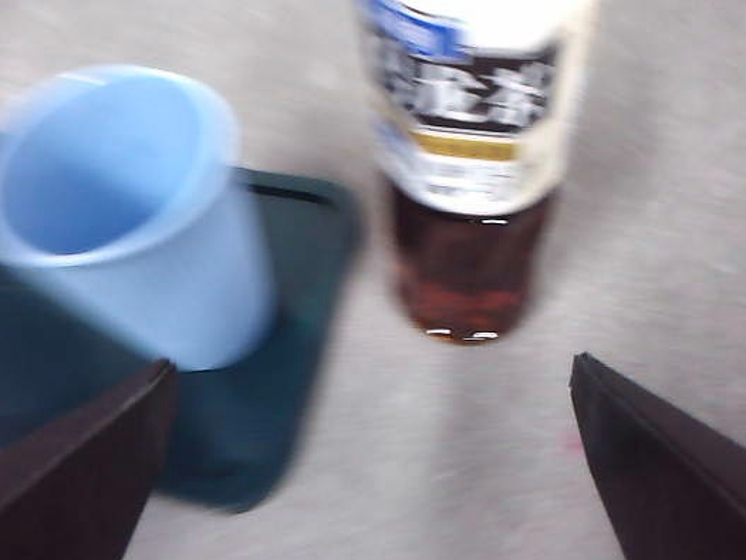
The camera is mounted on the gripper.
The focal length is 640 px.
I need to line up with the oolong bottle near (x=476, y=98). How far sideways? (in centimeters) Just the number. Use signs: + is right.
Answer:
+2.4
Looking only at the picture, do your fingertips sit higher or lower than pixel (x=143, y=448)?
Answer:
Higher
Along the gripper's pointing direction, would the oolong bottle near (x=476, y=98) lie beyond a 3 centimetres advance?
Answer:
Yes
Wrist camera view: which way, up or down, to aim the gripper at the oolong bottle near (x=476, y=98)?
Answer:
up
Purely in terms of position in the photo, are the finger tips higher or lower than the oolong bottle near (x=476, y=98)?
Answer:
Lower
